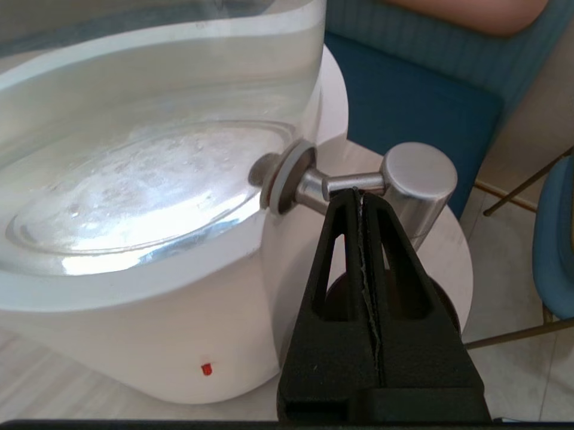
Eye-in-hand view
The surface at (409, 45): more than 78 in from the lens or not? No.
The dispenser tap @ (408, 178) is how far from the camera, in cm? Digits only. 11.7
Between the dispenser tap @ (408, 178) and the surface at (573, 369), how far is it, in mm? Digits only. 1286
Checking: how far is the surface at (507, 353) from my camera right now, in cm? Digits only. 106.4
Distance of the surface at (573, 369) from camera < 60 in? Yes.
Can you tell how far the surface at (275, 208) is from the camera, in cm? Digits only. 15.5
